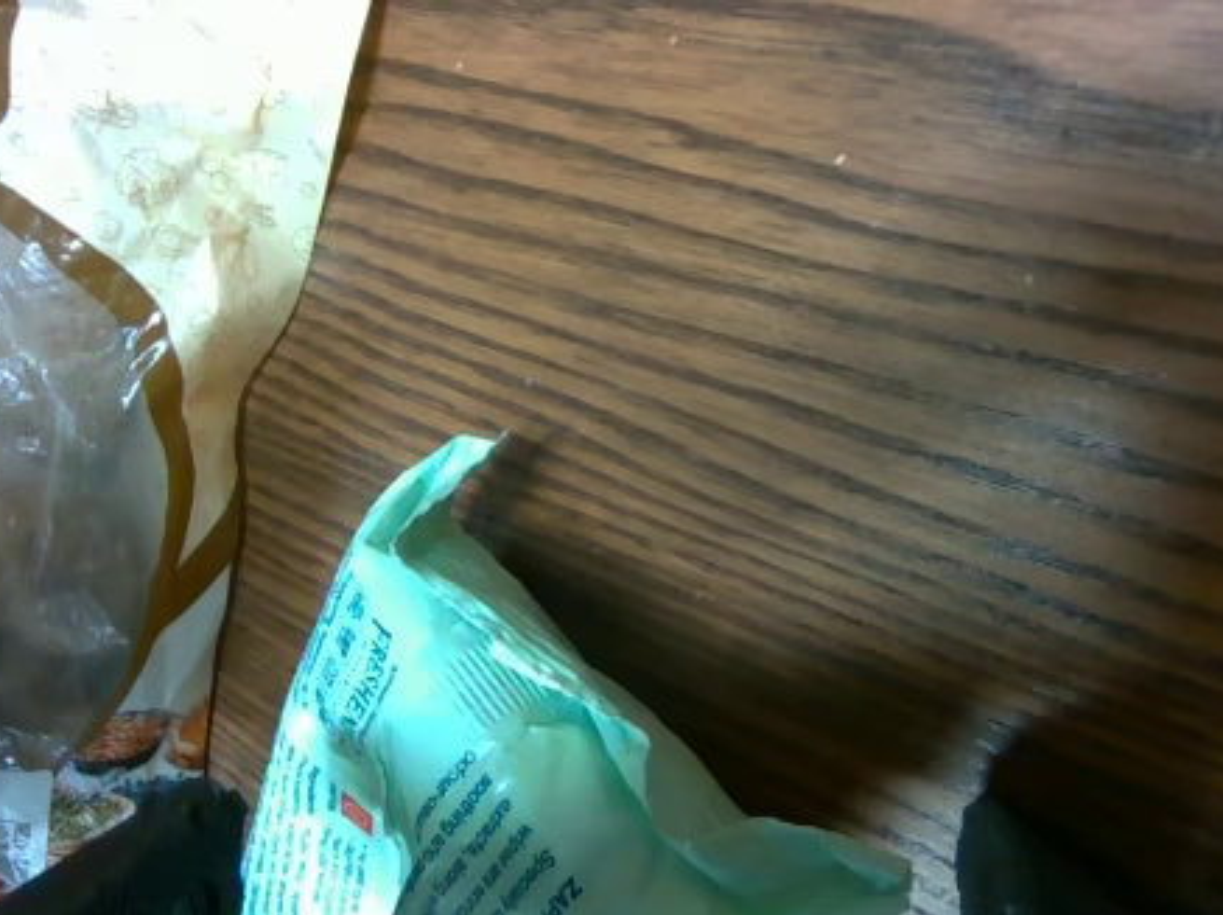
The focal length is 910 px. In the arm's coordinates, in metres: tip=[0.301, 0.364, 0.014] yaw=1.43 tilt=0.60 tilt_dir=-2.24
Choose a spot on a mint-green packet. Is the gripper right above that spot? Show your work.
Mint-green packet: at (507, 854)
Spot straight below the gripper: (620, 832)
Error right in the image ≈ -0.005 m
Error up in the image ≈ 0.001 m
Image right, in the arm's axes = (cos(yaw), sin(yaw)) = (cos(1.43), sin(1.43)) = (0.140, 0.990)
Image up, in the arm's axes = (-sin(yaw), cos(yaw)) = (-0.990, 0.140)
Move = error right × image right + error up × image up = -0.005 × (0.140, 0.990) + 0.001 × (-0.990, 0.140) = (-0.002, -0.005) m
New position = tip + move = (0.301, 0.364) + (-0.002, -0.005) = (0.299, 0.359) m
Length of the move = √((-0.002)² + (-0.005)²) = 0.005 m
Lined up (within 0.02 m)? 0.005 < 0.02, so yes
